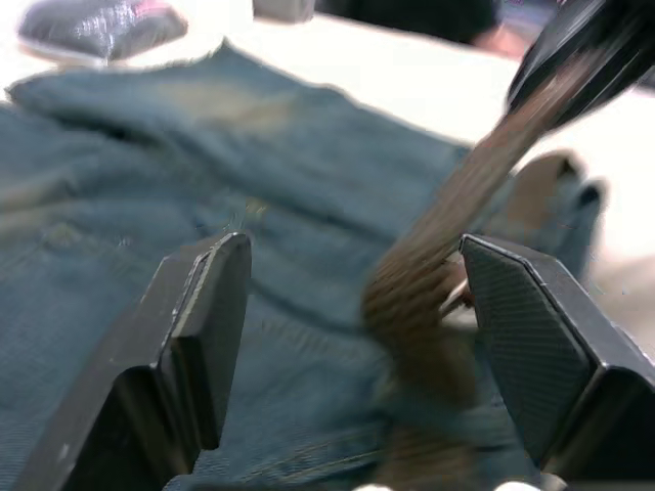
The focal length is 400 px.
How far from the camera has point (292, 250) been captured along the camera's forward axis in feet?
0.836

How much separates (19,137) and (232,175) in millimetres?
187

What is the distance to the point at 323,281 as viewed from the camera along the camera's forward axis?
23.8cm

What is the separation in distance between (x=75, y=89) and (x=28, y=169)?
14.2cm

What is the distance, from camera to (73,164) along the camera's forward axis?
11.73 inches

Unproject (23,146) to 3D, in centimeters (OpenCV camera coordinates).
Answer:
(-24.2, -7.8, 32.0)

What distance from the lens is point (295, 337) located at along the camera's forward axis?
21.0cm

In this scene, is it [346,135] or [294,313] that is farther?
[346,135]

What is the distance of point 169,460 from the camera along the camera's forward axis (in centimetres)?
6.1

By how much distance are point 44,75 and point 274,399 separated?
434 mm

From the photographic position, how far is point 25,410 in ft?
0.561

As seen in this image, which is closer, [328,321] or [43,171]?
[328,321]

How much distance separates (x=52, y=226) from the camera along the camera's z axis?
0.255 m

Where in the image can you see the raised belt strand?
(431, 298)

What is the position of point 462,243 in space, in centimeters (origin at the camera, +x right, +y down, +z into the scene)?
(3.4, 0.0, 10.0)

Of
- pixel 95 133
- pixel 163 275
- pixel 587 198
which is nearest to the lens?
pixel 163 275

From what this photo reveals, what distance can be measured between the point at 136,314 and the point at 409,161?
0.336 meters

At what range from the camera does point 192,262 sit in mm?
72
